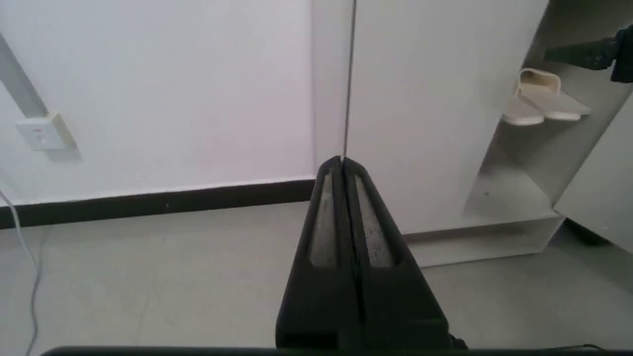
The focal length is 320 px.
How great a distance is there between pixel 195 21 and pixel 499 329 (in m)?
0.91

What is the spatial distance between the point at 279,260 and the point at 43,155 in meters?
0.61

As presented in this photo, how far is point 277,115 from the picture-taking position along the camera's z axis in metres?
0.79

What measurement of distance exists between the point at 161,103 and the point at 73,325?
0.52 metres

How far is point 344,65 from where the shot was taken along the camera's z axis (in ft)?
1.43

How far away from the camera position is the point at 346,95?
46.4cm

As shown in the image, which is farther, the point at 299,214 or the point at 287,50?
the point at 299,214

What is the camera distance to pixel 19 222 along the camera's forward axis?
0.84 m

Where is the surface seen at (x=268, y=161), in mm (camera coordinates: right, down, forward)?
(-120, -55, 862)

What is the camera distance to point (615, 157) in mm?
608

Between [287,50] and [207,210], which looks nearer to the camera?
[287,50]

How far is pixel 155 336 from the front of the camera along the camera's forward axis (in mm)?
673

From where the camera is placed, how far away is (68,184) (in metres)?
0.81

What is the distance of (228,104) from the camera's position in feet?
2.46

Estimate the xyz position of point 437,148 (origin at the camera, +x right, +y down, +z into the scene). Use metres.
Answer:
(0.216, -0.058, 0.558)

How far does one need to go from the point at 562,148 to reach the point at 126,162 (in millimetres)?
1032

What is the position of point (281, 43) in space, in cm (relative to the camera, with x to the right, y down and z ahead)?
(-6.8, -29.8, 68.7)

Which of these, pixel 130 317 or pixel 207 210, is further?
pixel 207 210

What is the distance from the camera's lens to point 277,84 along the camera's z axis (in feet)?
2.42

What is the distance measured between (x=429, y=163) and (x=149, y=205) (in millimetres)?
720

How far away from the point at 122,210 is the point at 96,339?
32.9 cm
